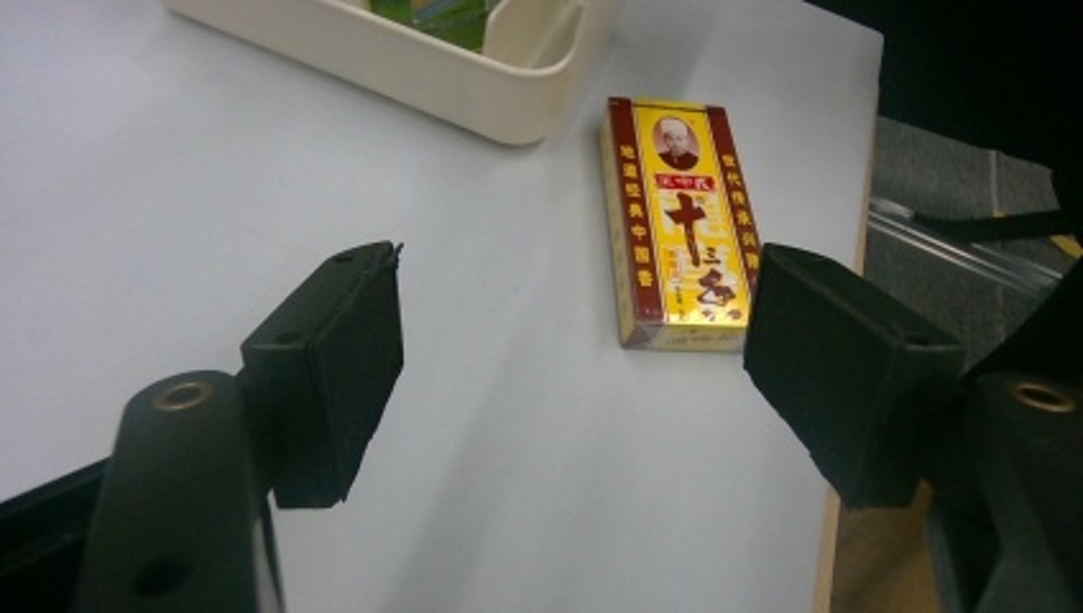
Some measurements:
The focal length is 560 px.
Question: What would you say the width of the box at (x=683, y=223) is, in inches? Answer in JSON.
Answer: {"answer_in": 2.4}

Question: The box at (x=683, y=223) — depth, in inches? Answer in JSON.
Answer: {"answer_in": 9.1}

